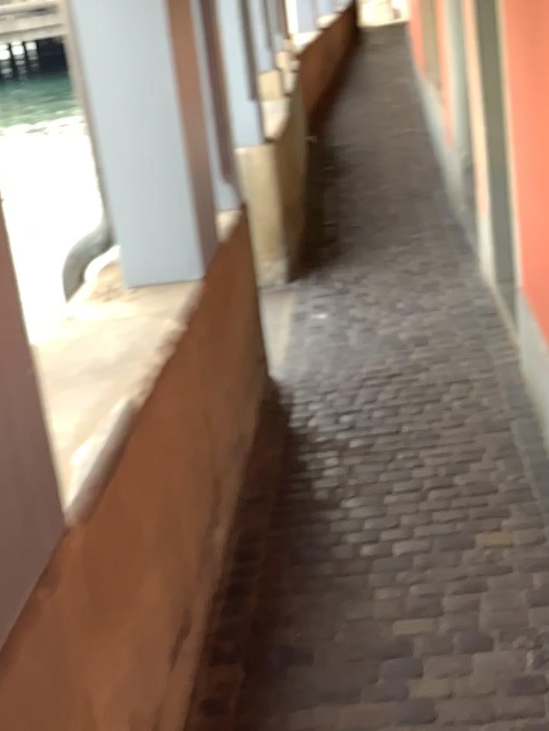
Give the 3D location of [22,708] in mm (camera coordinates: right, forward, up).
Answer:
(-357, 1731, -487)

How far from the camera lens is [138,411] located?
8.95 feet

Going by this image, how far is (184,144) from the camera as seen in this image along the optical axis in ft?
12.1

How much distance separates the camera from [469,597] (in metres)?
3.14

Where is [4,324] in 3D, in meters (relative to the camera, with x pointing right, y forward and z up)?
(-0.41, 1.88, 0.06)

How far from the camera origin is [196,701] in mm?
2820

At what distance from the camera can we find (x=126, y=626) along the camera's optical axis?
2.36 metres

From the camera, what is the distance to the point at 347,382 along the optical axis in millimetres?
4895

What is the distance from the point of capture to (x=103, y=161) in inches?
148

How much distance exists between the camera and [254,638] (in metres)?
3.11

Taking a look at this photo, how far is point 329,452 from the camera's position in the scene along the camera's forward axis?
14.0ft
